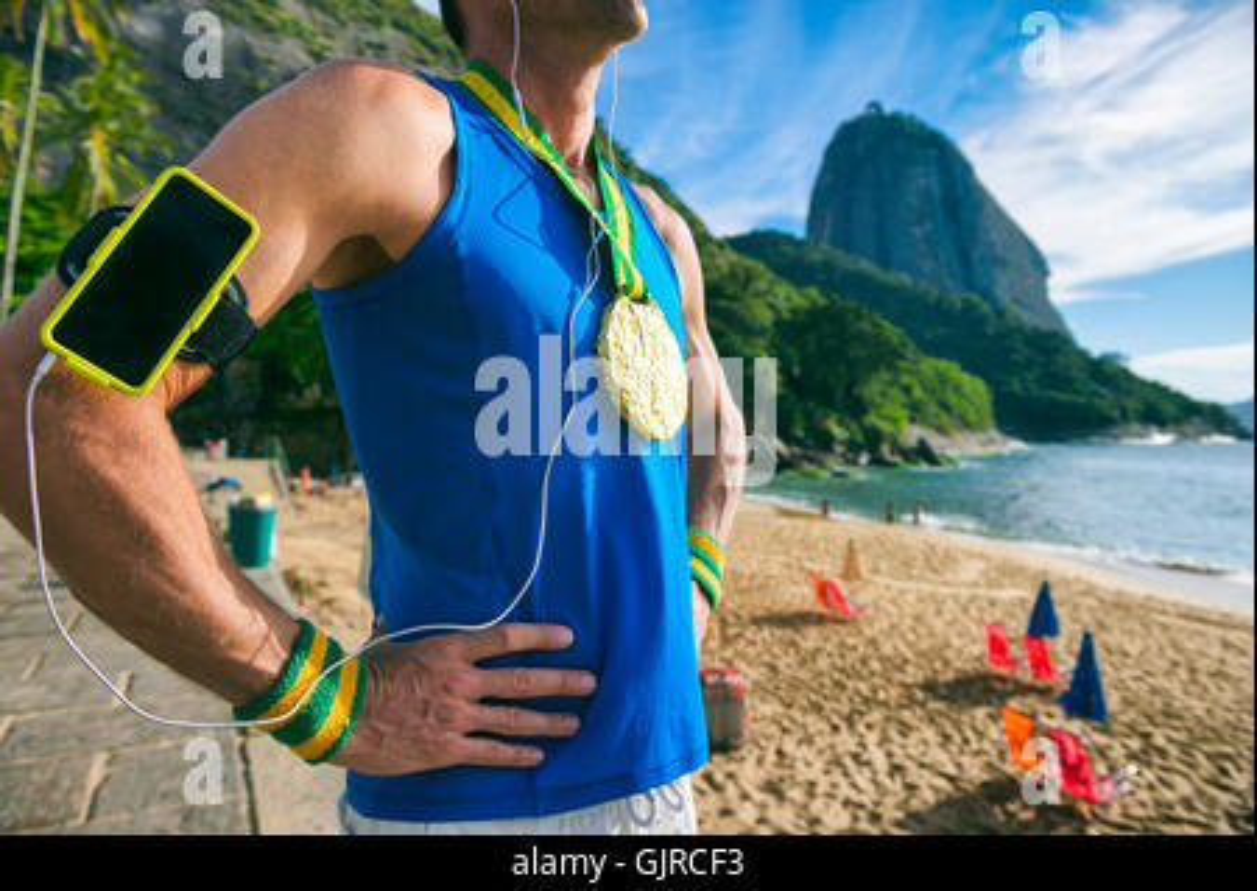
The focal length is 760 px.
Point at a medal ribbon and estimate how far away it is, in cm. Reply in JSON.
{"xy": [557, 166], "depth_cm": 55.7}
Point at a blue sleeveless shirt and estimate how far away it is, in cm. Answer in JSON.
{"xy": [495, 465], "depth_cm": 51.4}
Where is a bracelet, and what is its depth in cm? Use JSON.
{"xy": [319, 705], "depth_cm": 47.8}
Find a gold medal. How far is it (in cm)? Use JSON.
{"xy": [632, 308], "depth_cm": 58.5}
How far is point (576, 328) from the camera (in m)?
0.534
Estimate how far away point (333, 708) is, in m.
0.485
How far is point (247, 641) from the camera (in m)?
0.448
